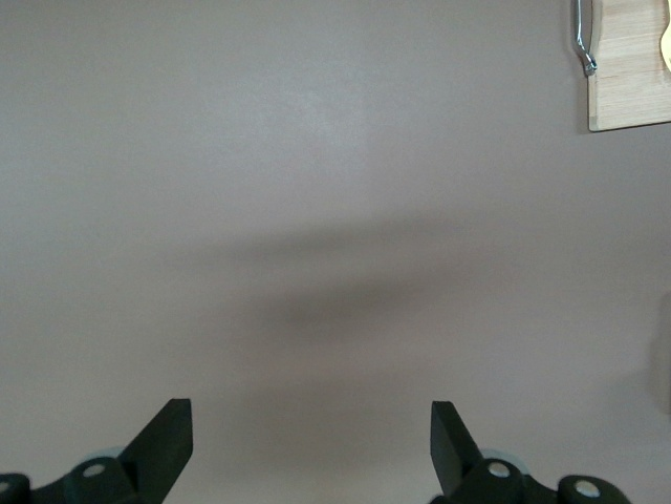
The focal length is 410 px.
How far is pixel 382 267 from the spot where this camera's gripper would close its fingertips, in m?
0.328

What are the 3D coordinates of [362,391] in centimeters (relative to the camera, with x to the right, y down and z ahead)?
(3.0, 17.1, 51.7)

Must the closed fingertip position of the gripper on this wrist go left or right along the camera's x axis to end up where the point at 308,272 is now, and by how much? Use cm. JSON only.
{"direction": "left", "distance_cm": 2.5}

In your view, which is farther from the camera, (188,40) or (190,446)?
(188,40)

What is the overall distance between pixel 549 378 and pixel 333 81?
45.3 centimetres

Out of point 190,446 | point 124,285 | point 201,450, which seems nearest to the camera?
point 190,446

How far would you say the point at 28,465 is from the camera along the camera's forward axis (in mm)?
524

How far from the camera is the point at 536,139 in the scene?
1.497ft

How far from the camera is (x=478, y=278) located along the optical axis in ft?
1.607

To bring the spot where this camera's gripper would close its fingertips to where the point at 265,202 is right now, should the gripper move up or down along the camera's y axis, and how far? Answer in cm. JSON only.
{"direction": "up", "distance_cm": 12.4}

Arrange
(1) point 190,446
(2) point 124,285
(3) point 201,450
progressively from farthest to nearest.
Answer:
(3) point 201,450
(2) point 124,285
(1) point 190,446

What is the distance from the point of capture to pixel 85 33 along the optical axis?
0.415 metres

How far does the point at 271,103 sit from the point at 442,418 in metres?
0.389

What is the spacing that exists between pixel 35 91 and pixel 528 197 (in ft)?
1.817

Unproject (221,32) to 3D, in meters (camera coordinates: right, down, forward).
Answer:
(-0.122, -0.233, 0.420)

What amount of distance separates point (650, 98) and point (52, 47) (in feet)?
2.113

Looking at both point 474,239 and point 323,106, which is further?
point 474,239

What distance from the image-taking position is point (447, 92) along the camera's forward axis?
44.2 centimetres

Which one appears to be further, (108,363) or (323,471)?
(323,471)

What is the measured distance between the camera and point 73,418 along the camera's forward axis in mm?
511

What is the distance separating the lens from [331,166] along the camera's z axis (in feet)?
1.492

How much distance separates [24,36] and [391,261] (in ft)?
1.486

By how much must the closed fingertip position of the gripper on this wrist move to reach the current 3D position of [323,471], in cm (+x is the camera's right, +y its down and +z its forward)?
(-1.0, 22.6, 37.7)

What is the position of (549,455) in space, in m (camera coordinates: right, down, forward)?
(0.288, 0.271, 0.549)

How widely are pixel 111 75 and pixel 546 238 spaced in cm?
52.0

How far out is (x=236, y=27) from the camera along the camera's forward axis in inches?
16.52

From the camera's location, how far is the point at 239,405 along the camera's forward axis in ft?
1.691
